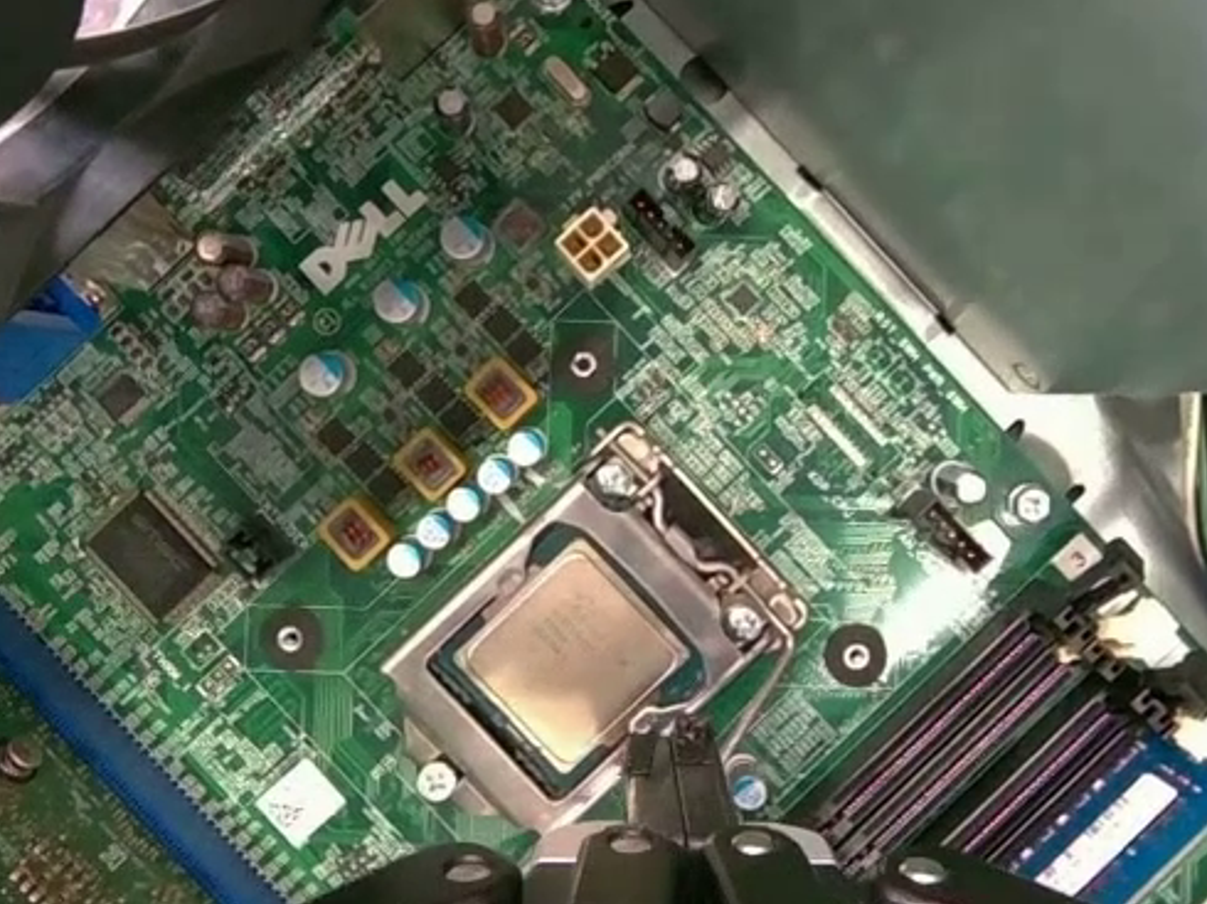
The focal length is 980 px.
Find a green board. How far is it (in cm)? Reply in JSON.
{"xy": [762, 363], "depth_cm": 18.5}
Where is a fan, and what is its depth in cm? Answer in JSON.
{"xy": [60, 124], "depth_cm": 12.9}
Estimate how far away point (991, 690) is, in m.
0.18
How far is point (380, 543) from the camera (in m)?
0.18
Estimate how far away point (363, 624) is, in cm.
18.3
